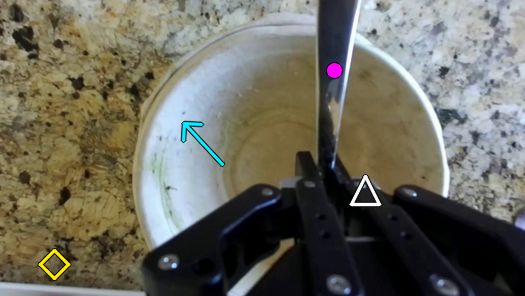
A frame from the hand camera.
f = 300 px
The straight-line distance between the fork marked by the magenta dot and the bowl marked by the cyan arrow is 12.8 cm.
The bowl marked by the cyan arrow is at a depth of 21.7 cm.
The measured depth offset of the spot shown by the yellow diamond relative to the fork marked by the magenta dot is 16.6 cm.
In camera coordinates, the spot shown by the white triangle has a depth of 12.2 cm.
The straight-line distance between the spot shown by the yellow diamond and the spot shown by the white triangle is 31.0 cm.
